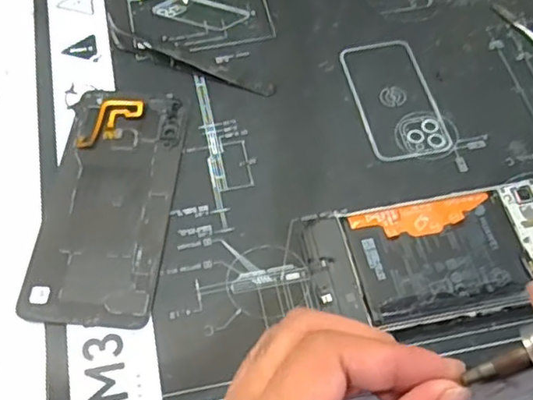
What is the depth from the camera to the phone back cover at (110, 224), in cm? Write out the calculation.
Edges: (126, 94), (79, 326)
Real span parallel to the image plane ≈ 13.3 cm
Span in pixels = √((126 − 79)² + (326 − 94)²) = 237 px
Focal length ≈ 620 px
Distance = focal length × real span / span in pixels = 620 × 13.3 / 237 = 34.8 cm
